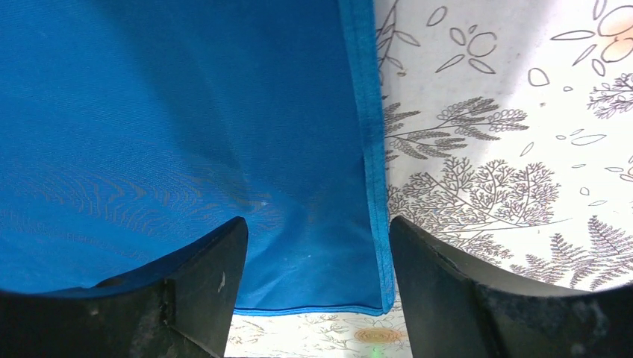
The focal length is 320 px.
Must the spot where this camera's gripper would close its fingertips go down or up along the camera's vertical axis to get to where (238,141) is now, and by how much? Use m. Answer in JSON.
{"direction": "up", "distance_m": 0.035}

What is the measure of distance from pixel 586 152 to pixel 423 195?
64 mm

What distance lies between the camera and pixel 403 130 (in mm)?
123

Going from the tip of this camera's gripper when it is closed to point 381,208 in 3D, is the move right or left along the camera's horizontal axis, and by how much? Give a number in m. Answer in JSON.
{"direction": "right", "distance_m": 0.030}

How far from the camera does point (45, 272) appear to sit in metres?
0.22

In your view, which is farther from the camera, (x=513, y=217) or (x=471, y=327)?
(x=513, y=217)

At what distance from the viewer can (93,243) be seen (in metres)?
0.19

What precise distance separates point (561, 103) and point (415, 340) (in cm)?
9.7

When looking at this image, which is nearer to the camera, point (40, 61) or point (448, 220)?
point (40, 61)

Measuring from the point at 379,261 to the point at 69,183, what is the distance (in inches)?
6.47

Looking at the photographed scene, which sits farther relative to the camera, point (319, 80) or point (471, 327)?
point (319, 80)

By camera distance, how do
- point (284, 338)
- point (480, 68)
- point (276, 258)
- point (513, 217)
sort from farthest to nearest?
point (284, 338) > point (276, 258) > point (513, 217) > point (480, 68)

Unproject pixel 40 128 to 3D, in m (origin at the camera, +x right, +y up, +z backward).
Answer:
(-0.114, 0.022, -0.130)

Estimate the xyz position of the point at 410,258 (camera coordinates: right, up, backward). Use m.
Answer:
(0.032, -0.027, -0.114)

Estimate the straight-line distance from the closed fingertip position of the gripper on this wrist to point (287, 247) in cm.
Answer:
4.2

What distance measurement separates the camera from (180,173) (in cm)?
14.5

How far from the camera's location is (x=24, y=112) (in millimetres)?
125

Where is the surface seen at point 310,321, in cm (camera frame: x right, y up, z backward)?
(-0.7, -11.4, -26.3)

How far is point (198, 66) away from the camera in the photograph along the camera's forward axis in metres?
0.11

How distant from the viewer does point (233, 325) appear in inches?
10.92

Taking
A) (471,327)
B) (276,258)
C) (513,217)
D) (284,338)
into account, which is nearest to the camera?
(471,327)

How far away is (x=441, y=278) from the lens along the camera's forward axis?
85 millimetres

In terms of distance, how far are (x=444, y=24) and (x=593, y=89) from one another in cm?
5.8

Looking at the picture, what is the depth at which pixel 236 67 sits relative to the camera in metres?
0.11

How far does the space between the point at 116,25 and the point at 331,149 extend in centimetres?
8.2

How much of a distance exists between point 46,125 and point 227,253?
0.09 meters

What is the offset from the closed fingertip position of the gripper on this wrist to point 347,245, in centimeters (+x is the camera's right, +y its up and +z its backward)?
(1.6, -1.6, -2.9)
